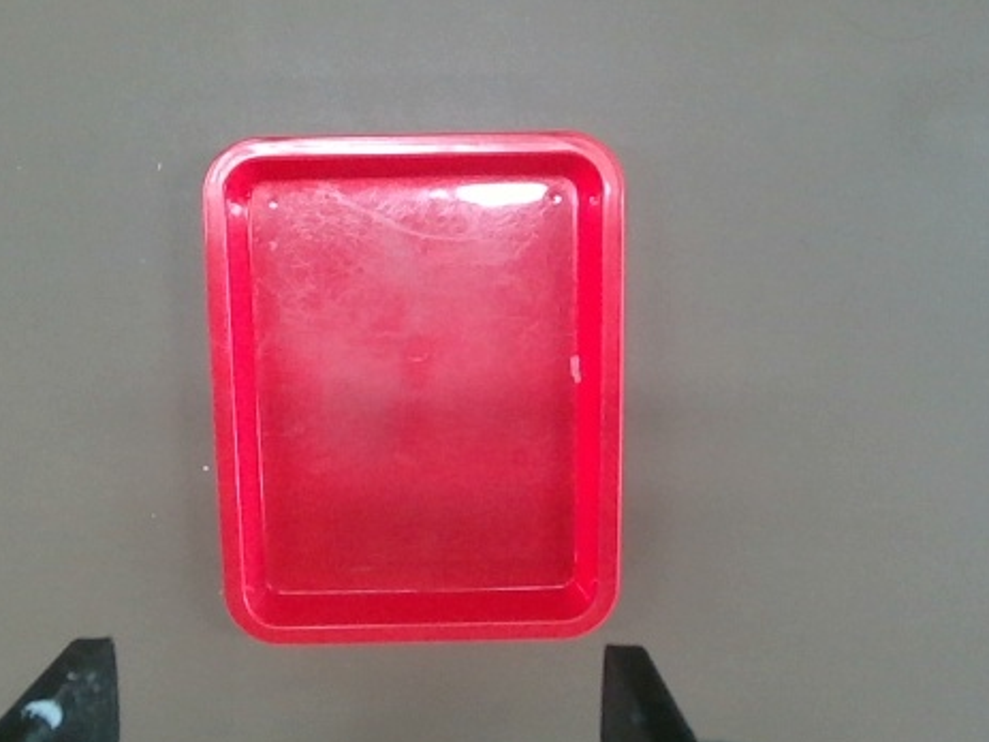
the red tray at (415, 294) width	0.26 meters
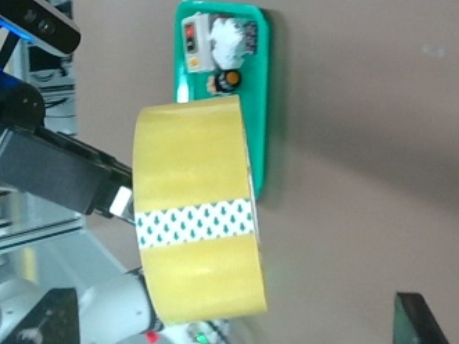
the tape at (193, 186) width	0.05 meters
